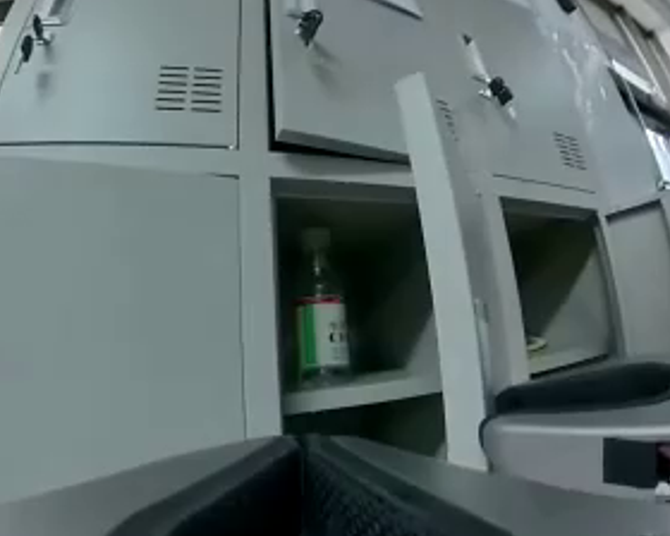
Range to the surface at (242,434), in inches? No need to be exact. 11 inches.
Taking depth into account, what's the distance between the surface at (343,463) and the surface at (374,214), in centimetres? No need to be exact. 38 centimetres.
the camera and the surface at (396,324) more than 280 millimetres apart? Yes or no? Yes.
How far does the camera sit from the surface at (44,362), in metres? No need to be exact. 0.22 metres.
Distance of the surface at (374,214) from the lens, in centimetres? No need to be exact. 45 centimetres.
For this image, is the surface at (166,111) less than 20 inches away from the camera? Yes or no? Yes.
